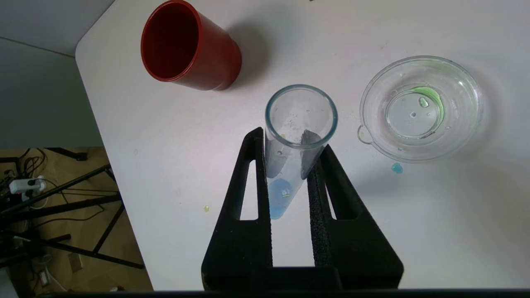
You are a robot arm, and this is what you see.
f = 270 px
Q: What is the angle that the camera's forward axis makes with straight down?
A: ~25 degrees
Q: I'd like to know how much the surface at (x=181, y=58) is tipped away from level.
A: ~81 degrees
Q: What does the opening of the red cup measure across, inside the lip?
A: ~0.077m
